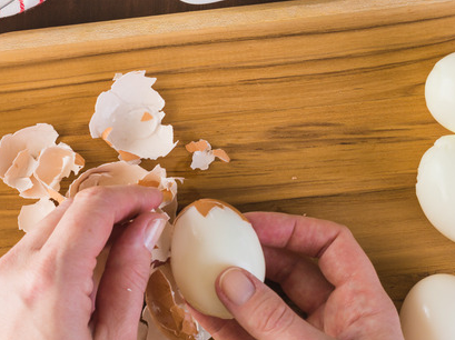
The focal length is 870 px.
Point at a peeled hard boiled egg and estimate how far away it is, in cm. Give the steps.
Pixel: (211, 251)
Endpoints: (200, 311), (221, 201)
Apparent size = sqrt((221 - 200)**2 + (311 - 201)**2) = 112 px
Real size ~ 5.1 cm
Distance = focal length * real size / apparent size = 870 * 5.1 / 112 = 39.6 cm
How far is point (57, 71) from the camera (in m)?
0.45
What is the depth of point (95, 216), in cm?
37.2
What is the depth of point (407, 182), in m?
0.45
